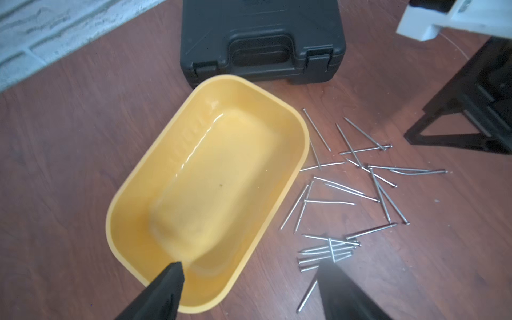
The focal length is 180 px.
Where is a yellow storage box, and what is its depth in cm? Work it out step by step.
Pixel: (304, 130)
Opposite edges: (146, 152), (266, 229)
Size in the image = sqrt((266 - 146)**2 + (229 - 152)**2) = 143 px
Physical size ~ 16.5 cm
Depth = focal length * physical size / size in the image = 180 * 16.5 / 143 = 20.8 cm
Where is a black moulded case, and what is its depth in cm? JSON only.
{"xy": [263, 38], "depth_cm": 25.1}
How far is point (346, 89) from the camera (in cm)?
28.7
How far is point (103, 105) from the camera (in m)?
0.33
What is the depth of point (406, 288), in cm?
22.3
